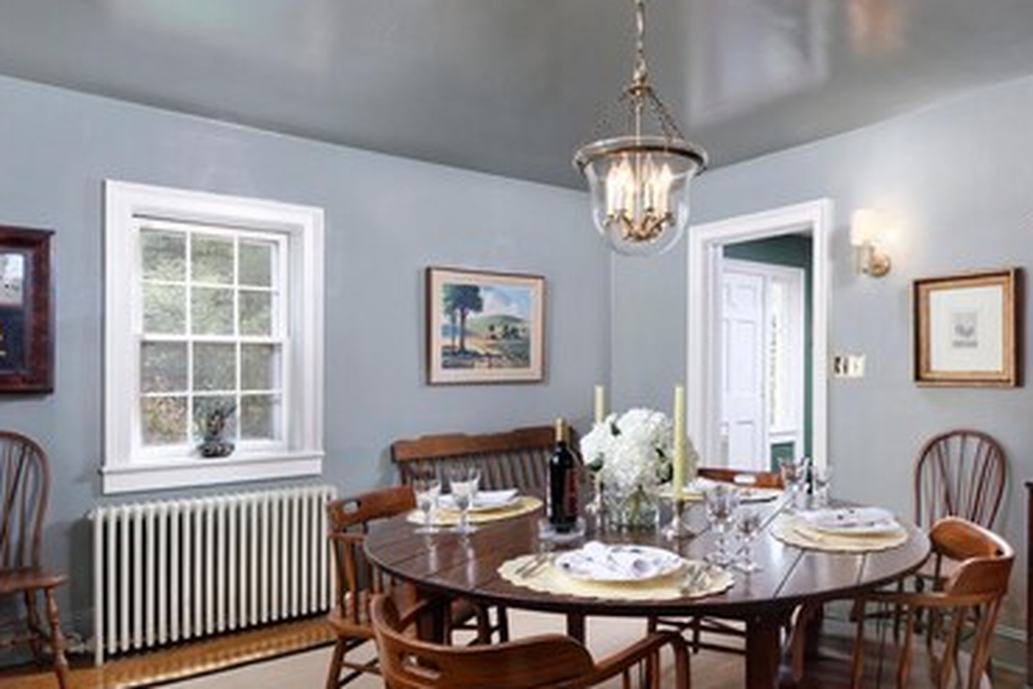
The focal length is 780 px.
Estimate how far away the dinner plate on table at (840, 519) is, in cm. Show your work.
Endpoints: (794, 520), (898, 520)
Actual size ≈ 31.3 cm
Size in the image = 898 − 794 = 104 px
Distance = focal length × actual size ÷ size in the image = 780 × 31.3 ÷ 104 = 234.8 cm
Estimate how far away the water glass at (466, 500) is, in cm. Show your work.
Endpoints: (470, 467), (462, 532)
Actual size ≈ 20.1 cm
Size in the image = √((470 − 462)² + (532 − 467)²) = 65 px
Distance = focal length × actual size ÷ size in the image = 780 × 20.1 ÷ 65 = 241.2 cm
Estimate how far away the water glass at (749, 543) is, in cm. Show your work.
Endpoints: (751, 506), (747, 574)
Actual size ≈ 18.7 cm
Size in the image = √((751 − 747)² + (574 − 506)²) = 68 px
Distance = focal length × actual size ÷ size in the image = 780 × 18.7 ÷ 68 = 214.5 cm
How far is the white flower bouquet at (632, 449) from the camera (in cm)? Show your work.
Endpoints: (579, 449), (673, 449)
Actual size ≈ 27.8 cm
Size in the image = 673 − 579 = 94 px
Distance = focal length × actual size ÷ size in the image = 780 × 27.8 ÷ 94 = 230.7 cm
